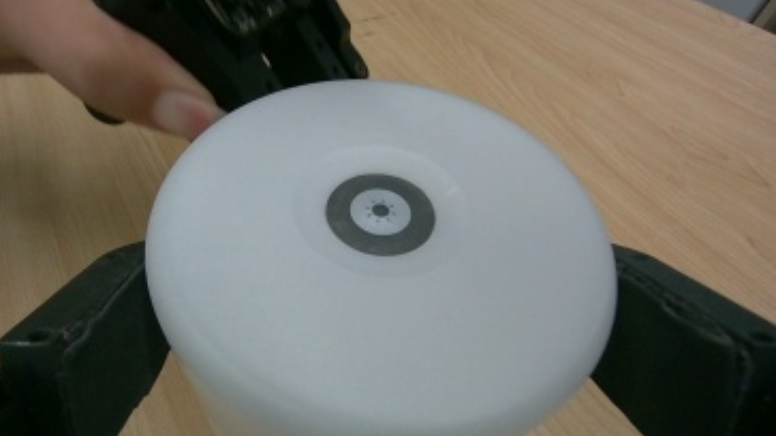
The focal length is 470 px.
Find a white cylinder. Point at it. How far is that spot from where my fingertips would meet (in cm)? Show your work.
Where the fingertips would meet: at (364, 266), depth ≈ 11.2 cm
White cylinder: at (381, 270), depth ≈ 6.6 cm
Forward = object depth − fingertip depth = 6.6 − 11.2 = -4.6 cm
Right of the fingertips ≈ -0.1 cm
Down from the fingertips ≈ -0.3 cm
Distance = √(forward² + right² + down²) = √((-4.6)² + (-0.1)² + (-0.3)²) = 4.6 cm
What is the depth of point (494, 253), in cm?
6.8
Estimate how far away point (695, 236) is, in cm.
23.8
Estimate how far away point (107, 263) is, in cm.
7.8
